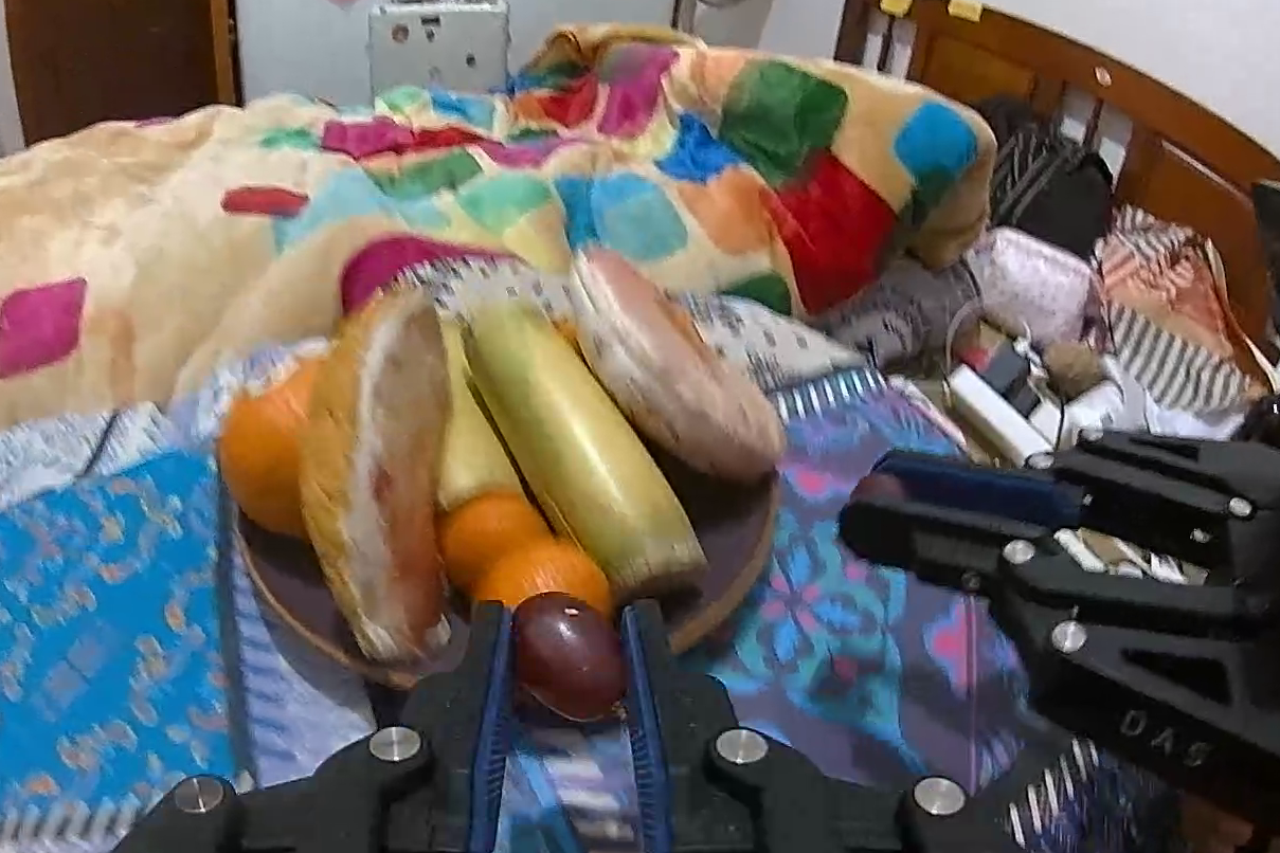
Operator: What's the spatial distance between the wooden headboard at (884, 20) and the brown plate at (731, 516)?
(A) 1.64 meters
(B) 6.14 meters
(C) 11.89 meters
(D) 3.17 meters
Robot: A
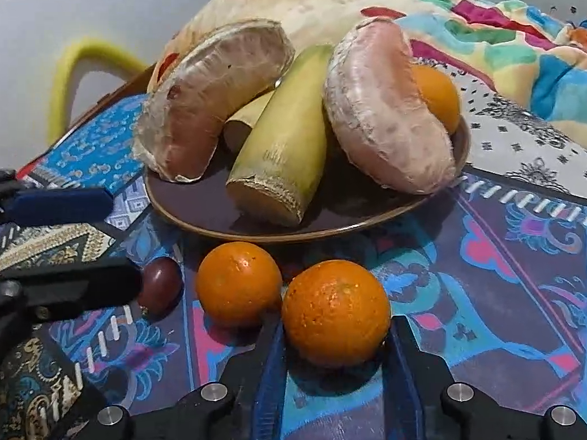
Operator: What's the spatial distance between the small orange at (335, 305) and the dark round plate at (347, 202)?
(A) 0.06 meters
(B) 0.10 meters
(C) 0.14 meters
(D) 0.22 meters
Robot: A
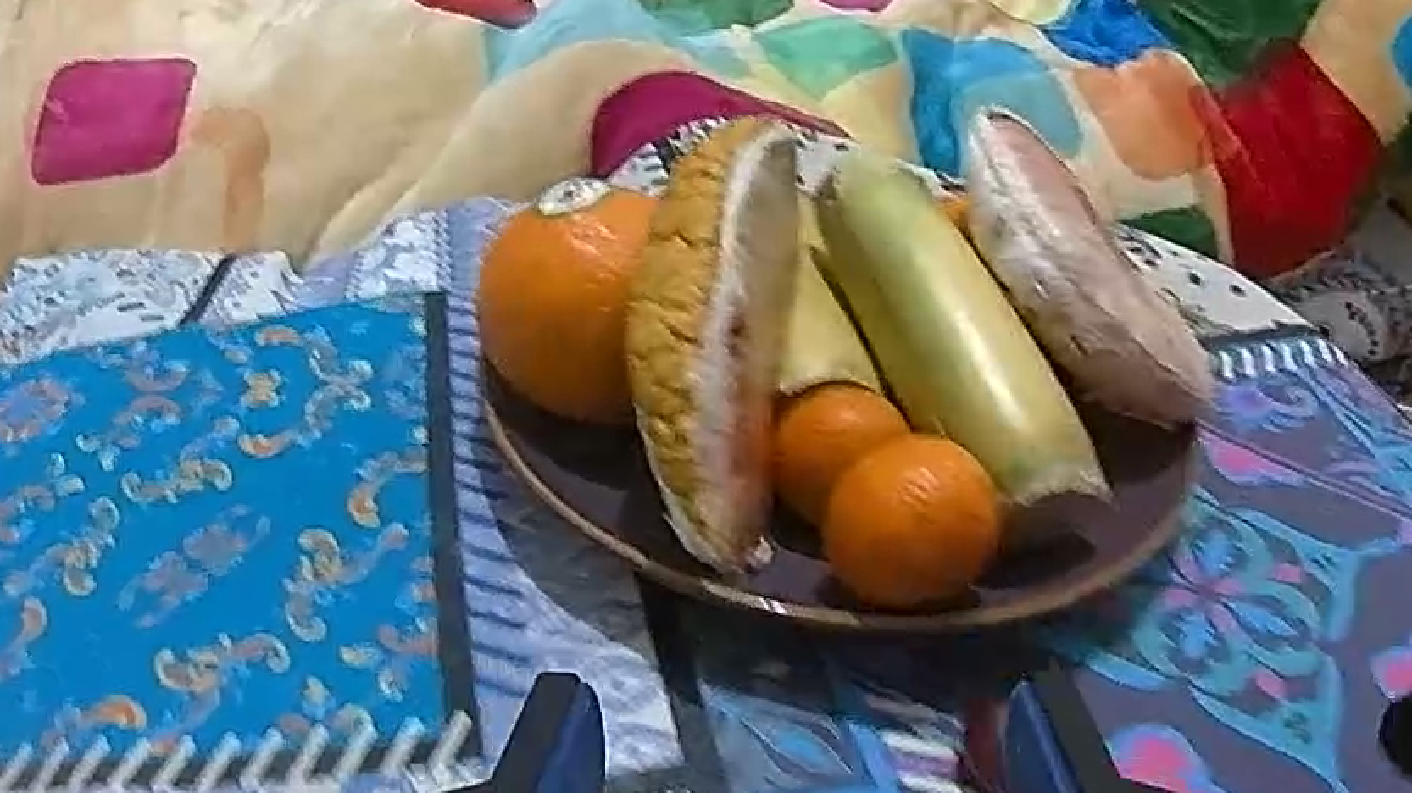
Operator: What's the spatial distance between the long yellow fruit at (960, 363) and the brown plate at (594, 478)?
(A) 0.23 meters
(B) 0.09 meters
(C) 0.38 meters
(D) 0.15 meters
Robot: B
